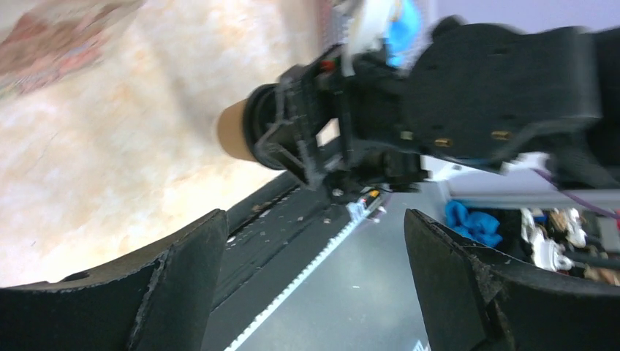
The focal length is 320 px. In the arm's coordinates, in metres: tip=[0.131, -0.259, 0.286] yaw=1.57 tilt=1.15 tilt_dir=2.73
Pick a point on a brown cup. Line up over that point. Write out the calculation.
Brown cup: at (235, 133)
Going straight down, the gripper lands at: (147, 214)
Offset right in the image ≈ 0.051 m
Offset up in the image ≈ 0.083 m
Image right, in the arm's axes = (cos(yaw), sin(yaw)) = (cos(1.57), sin(1.57)) = (0.001, 1.000)
Image up, in the arm's axes = (-sin(yaw), cos(yaw)) = (-1.000, 0.001)
Move = offset right × image right + offset up × image up = 0.051 × (0.001, 1.000) + 0.083 × (-1.000, 0.001) = (-0.083, 0.051) m
Target = tip + move = (0.131, -0.259) + (-0.083, 0.051) = (0.048, -0.208) m
Length of the move = √((-0.083)² + 0.051²) = 0.097 m
Lined up before moving (within 0.02 m)? 0.097 ≥ 0.02, so no
